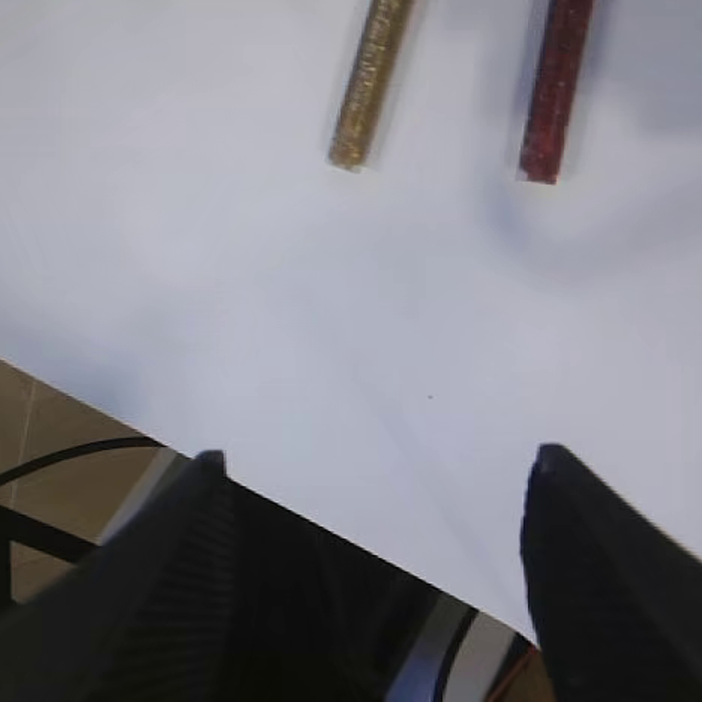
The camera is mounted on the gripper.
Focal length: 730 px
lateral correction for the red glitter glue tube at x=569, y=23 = right
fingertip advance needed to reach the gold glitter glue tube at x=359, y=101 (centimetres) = 18
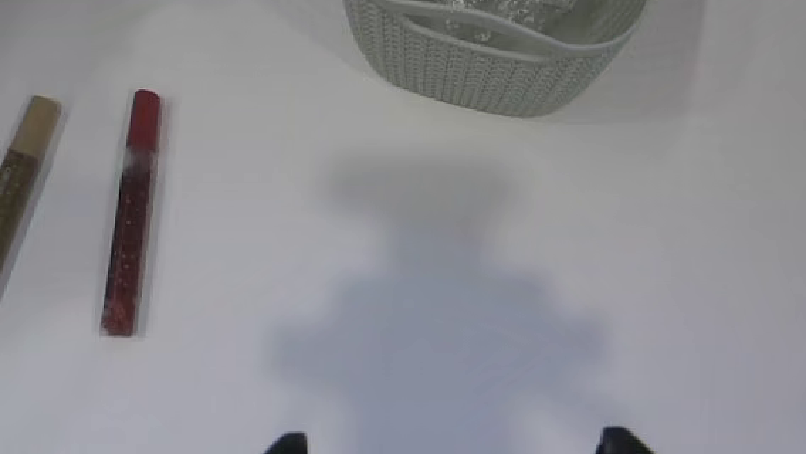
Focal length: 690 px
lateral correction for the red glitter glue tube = left
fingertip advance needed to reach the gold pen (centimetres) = 25
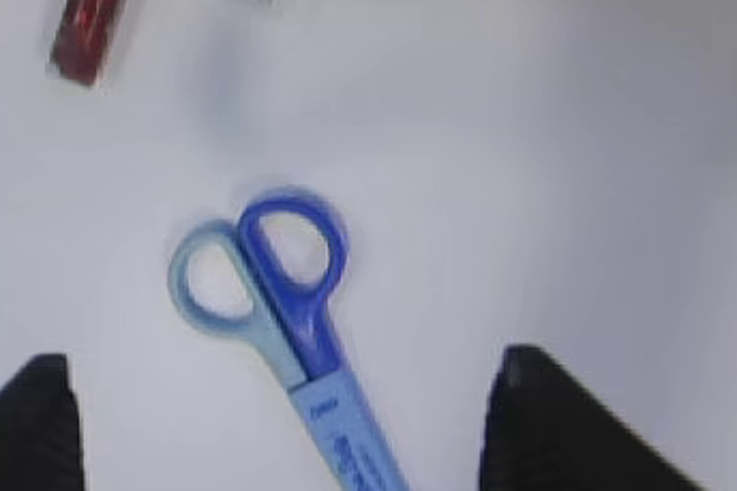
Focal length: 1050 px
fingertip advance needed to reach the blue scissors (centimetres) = 16
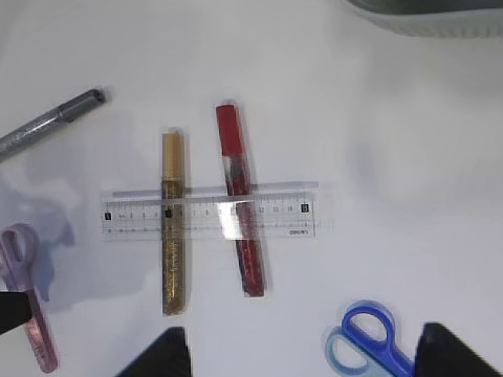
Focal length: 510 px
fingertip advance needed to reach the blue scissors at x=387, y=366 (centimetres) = 16
